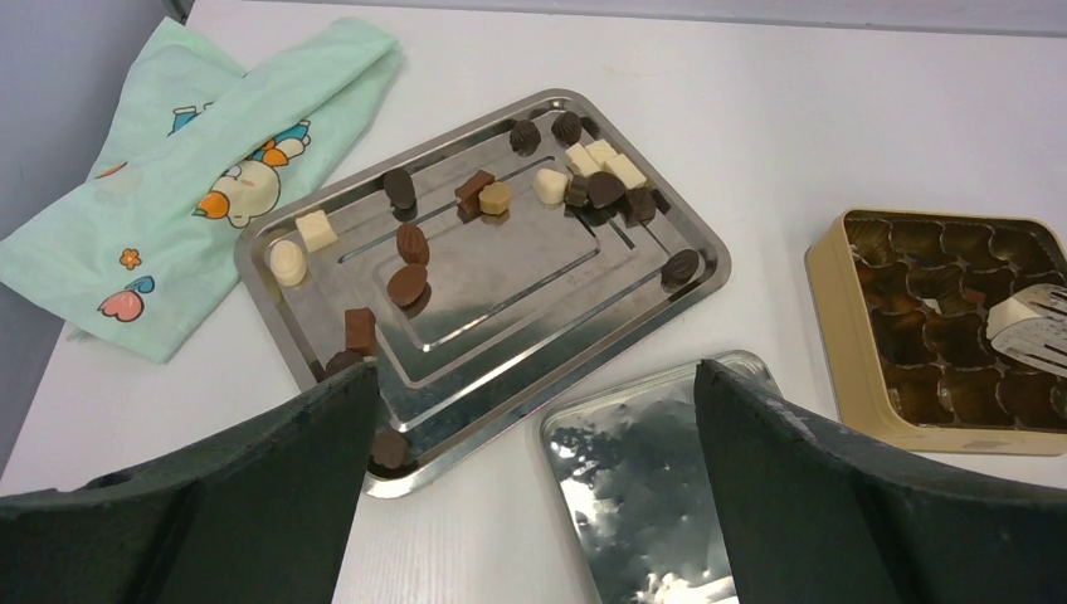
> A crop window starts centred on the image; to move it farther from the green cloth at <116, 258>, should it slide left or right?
right
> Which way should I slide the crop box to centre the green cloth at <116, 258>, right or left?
left
